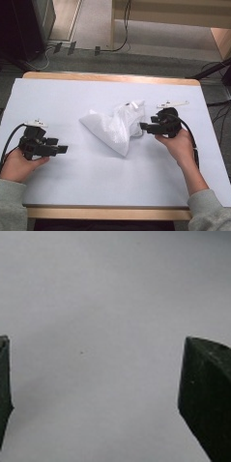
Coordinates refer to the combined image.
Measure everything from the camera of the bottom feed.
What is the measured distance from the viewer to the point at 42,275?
16.3 centimetres

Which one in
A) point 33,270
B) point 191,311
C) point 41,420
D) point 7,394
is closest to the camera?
point 7,394

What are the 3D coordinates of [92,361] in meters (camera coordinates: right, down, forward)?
(-0.011, 0.007, 0.157)

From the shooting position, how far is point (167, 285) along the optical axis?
194 mm

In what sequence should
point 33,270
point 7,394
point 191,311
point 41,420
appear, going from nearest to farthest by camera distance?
point 7,394 < point 41,420 < point 33,270 < point 191,311

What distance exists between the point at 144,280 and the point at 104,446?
0.090m

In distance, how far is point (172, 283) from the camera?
0.643 ft

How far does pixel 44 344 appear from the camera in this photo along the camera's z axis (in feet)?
0.492

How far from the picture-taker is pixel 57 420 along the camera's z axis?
0.139 metres

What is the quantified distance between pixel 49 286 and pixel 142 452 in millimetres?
85

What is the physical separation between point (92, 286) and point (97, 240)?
0.098 ft

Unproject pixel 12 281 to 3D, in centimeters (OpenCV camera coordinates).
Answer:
(-4.7, -2.9, 15.5)

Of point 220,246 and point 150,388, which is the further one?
point 220,246

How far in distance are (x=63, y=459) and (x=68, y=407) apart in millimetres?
21

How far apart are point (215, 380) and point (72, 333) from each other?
82 millimetres

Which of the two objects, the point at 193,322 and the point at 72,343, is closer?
the point at 72,343

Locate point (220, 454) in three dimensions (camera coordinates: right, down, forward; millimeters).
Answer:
(24, 26, 87)

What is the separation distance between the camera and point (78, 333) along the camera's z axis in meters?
0.159

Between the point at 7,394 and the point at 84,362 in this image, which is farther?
the point at 84,362

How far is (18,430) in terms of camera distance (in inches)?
5.15

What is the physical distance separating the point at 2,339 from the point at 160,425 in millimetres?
87

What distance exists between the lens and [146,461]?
0.487ft

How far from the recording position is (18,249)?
163mm
